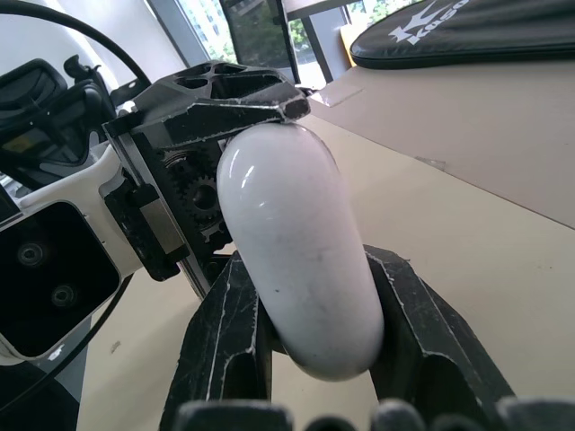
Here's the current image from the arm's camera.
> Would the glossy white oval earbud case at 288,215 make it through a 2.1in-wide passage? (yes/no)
Yes
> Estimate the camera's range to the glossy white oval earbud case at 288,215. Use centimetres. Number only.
6.2
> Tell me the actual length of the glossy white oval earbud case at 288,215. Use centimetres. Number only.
5.1
